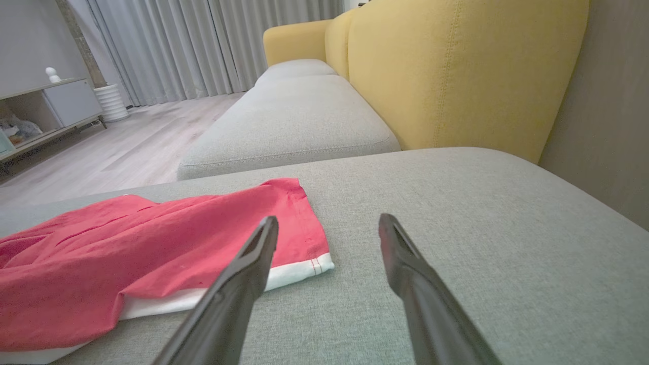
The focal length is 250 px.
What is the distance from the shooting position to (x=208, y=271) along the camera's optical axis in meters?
0.204

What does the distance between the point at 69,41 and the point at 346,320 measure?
12.575ft

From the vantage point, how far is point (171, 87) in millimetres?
3222

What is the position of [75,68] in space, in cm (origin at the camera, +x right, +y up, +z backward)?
(-259.2, 140.4, -244.9)

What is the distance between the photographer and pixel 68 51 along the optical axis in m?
2.380

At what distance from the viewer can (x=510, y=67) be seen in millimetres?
465

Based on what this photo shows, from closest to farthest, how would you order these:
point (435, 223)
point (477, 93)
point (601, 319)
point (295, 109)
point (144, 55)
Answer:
point (601, 319) < point (435, 223) < point (477, 93) < point (295, 109) < point (144, 55)

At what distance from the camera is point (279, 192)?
0.291 metres

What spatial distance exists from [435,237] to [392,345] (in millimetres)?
114

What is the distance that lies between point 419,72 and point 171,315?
2.027ft

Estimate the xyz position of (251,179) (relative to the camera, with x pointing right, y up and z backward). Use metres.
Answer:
(-0.112, 0.035, -0.377)

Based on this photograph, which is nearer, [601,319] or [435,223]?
[601,319]

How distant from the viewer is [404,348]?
16.1 cm

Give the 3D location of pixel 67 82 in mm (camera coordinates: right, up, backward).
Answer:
(-2212, 1036, -2019)

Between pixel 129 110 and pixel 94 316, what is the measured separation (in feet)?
13.002

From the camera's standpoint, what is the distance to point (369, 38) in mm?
920

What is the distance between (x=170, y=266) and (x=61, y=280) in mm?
71

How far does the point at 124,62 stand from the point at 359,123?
384.9 cm

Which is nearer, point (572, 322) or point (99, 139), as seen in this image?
point (572, 322)

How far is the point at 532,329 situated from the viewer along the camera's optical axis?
16.3 centimetres

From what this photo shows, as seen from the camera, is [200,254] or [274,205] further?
[274,205]

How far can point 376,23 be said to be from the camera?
2.693 ft

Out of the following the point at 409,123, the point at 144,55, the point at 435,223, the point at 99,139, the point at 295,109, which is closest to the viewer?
the point at 435,223
